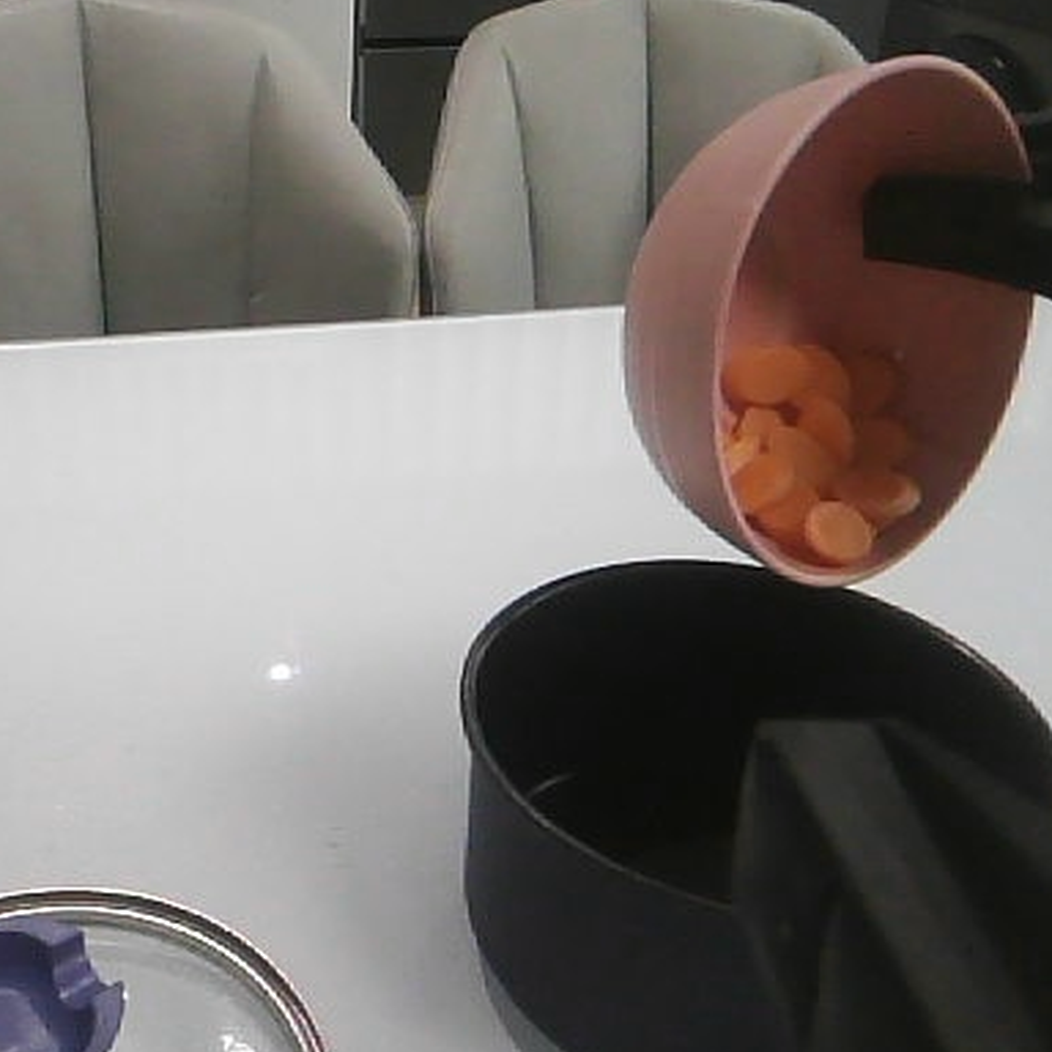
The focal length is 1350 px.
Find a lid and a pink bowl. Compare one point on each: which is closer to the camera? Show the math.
Lid: at (47, 1042), depth ≈ 34.2 cm
Pink bowl: at (784, 242), depth ≈ 40.1 cm
Comparison: 34.2 < 40.1
Closer to the camera: lid
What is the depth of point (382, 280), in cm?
108.0
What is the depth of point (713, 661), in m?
0.484
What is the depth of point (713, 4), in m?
1.200
